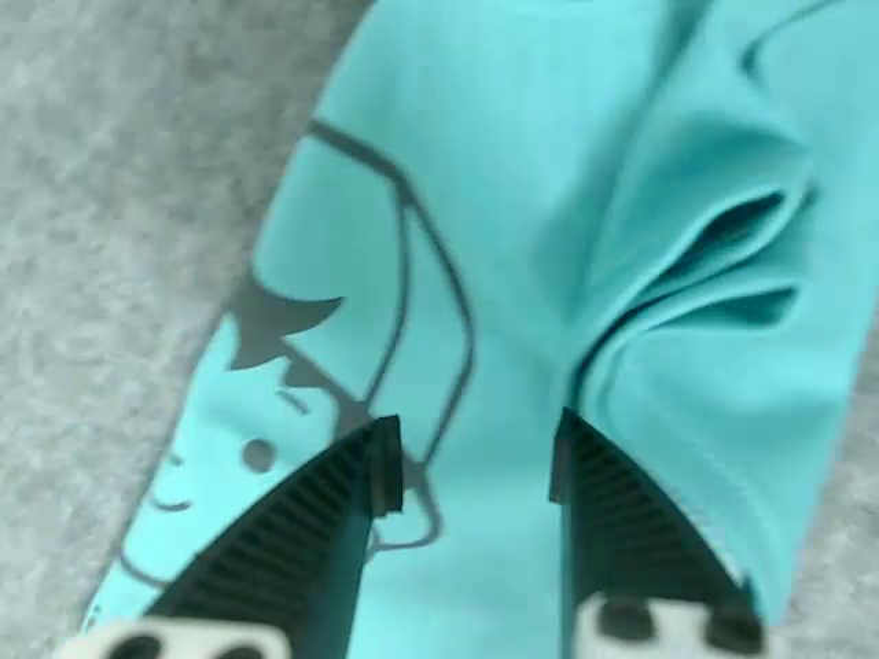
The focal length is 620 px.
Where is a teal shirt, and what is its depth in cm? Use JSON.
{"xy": [599, 206], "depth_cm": 14.8}
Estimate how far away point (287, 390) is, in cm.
16.8
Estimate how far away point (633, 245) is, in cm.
13.4
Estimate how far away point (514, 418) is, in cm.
16.5
